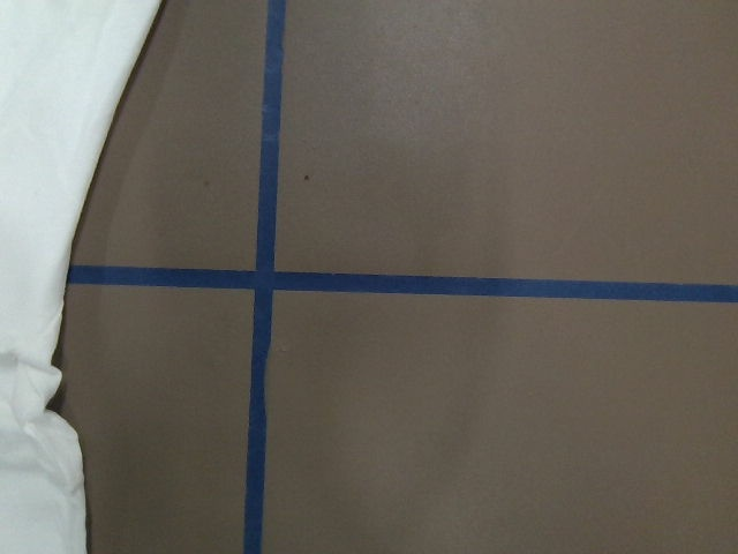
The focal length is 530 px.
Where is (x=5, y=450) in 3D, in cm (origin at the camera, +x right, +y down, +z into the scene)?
(-19.1, 9.2, 27.8)

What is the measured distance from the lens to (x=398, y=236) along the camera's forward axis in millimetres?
292

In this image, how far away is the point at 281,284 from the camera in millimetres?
289

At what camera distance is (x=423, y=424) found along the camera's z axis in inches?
11.41

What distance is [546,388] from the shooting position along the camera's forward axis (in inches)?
11.53

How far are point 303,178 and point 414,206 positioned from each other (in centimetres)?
6.2

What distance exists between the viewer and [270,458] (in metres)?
0.286

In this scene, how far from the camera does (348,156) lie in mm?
292

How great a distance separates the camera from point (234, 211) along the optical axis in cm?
28.9

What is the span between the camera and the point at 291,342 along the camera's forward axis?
288mm

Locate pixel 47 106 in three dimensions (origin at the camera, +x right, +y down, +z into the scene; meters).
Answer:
(-0.174, -0.091, 0.286)

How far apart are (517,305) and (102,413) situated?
23.2 cm

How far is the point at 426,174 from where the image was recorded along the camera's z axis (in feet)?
0.963

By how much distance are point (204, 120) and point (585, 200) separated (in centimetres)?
21.4

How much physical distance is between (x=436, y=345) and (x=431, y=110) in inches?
5.10

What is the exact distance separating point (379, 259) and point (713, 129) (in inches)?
7.96

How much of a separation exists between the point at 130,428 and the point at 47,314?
0.074 m

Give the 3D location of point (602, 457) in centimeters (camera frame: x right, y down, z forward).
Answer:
(12.8, 10.0, 29.3)
